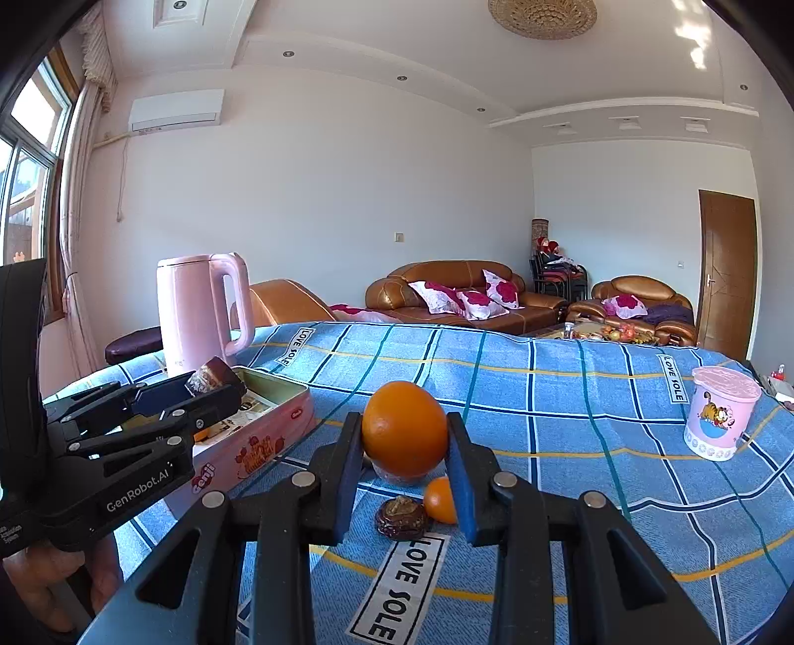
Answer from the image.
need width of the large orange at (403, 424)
The large orange at (403, 424) measures 0.031 meters across.

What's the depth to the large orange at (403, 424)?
From the lens, the large orange at (403, 424) is about 0.103 meters away.

